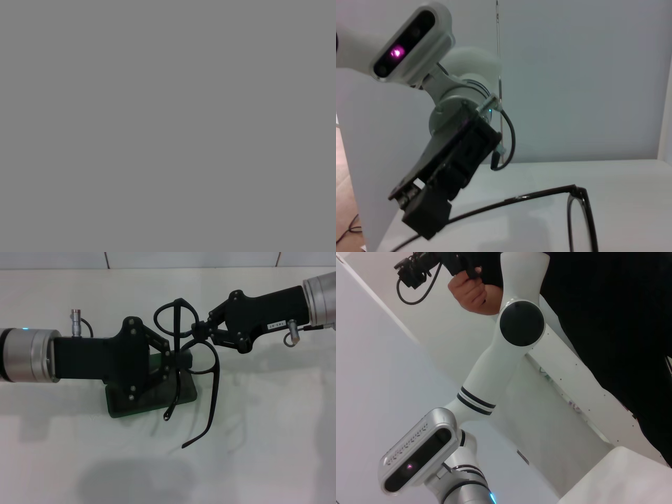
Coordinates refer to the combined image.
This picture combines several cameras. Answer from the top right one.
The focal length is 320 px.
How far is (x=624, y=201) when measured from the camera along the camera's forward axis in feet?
2.073

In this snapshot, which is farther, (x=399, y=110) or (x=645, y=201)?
(x=399, y=110)

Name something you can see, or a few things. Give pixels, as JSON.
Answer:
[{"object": "glasses", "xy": [580, 209]}]

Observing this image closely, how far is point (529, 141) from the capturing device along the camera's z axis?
0.800 m

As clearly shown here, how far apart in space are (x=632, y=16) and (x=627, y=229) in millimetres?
449

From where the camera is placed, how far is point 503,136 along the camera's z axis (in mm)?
793

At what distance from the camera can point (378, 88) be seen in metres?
0.728

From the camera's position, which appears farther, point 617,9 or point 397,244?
point 617,9

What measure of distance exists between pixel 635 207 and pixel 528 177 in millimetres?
230

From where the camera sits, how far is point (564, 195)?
2.134 ft

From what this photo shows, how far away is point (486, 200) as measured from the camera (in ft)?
2.076

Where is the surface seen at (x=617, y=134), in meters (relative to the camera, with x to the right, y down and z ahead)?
(0.277, 0.018, 0.805)

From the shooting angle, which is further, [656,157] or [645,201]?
[656,157]

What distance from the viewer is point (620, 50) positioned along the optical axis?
2.384 feet

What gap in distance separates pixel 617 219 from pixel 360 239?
1.264 metres

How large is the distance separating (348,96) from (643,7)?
684 mm

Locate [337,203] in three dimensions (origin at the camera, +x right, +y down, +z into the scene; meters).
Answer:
(-0.897, 0.403, 1.691)

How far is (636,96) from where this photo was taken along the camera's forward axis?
771 mm
